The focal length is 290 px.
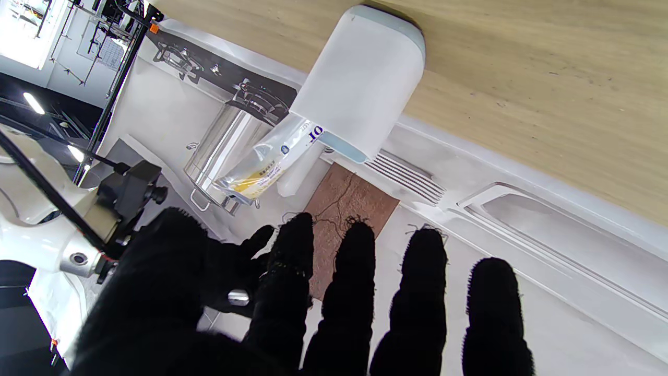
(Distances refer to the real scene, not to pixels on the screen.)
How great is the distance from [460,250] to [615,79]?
36.3 centimetres

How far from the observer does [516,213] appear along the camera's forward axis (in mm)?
449

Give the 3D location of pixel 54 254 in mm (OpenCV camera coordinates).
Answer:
(-225, 45, 232)

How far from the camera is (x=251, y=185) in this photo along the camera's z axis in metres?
0.291

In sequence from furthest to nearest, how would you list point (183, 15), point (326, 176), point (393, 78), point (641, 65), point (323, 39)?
1. point (183, 15)
2. point (326, 176)
3. point (323, 39)
4. point (393, 78)
5. point (641, 65)

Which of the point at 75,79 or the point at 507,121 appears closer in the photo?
the point at 507,121

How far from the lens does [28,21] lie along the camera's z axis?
370.4 cm

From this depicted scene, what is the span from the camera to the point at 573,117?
0.243 meters

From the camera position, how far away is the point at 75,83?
4187 millimetres

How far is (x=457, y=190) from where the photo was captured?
1.608ft

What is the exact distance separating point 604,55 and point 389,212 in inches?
16.12

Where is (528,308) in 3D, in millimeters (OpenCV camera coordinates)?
(320, 174, 449)

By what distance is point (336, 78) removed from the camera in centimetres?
25.5

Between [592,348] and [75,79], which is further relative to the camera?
[75,79]

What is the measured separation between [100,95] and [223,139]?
198.69 inches

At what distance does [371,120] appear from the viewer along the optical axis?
0.256m

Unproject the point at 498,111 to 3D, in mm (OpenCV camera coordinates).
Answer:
(188, -96, 311)

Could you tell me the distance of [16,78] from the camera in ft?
13.184

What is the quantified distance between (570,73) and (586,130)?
0.086m

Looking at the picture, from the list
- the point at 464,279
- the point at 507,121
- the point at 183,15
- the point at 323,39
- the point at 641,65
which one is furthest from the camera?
the point at 183,15

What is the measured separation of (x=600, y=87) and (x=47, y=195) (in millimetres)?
412

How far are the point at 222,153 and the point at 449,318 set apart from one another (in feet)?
2.053

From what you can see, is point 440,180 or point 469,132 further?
point 440,180
